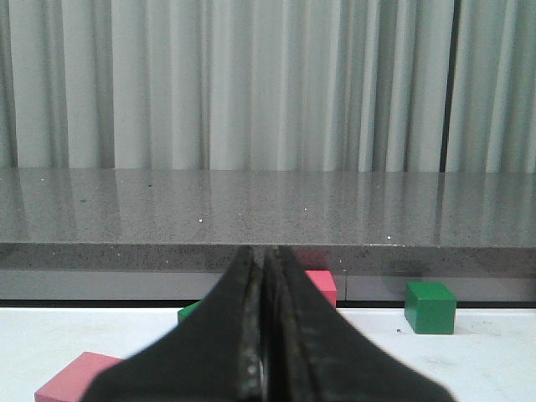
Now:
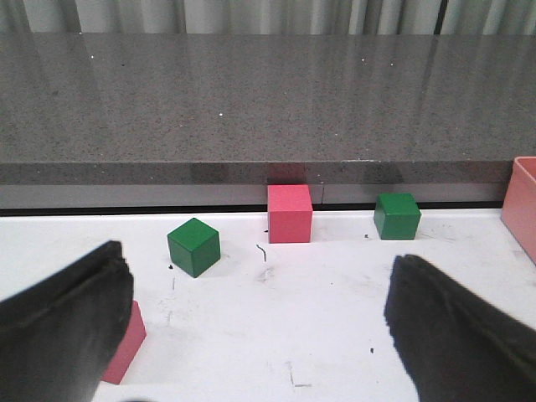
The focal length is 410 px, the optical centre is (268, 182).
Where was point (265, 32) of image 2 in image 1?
[281, 169]
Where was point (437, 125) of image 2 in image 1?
[457, 223]
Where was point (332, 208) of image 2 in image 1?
[356, 305]
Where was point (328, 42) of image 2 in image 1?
[340, 175]
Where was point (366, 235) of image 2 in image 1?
[398, 330]
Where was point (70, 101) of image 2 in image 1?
[96, 205]
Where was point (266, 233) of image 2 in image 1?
hidden
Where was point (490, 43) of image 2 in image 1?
[495, 177]
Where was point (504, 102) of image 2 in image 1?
[521, 211]
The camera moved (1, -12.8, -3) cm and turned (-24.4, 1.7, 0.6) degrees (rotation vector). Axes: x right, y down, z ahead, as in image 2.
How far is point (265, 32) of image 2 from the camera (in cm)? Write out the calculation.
In image 1: (281, 169)
Lens distortion: small
Without the rotation = (281, 169) rotated by (24.4, -1.7, -0.6) degrees = (268, -20)
Parallax in y = -20 - 32 = -52 px
Pixels from centre = -20 - 182 = -202 px
Depth = (focal length * move down - pixels from centre * move ahead) / parallax = (410 * (-12.8) - (-202) * (-3)) / (-52) = (-5248 - 606) / (-52) = -5854 / (-52) = 112.6 cm
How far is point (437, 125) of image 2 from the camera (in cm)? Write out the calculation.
In image 1: (457, 223)
Lens distortion: small
Without the rotation = (457, 223) rotated by (24.4, -1.7, -0.6) degrees = (451, 42)
Parallax in y = 42 - 125 = -83 px
Pixels from centre = 42 - 182 = -140 px
Depth = (focal length * move down - pixels from centre * move ahead) / parallax = (410 * (-12.8) - (-140) * (-3)) / (-83) = (-5248 - 420) / (-83) = -5668 / (-83) = 68.3 cm
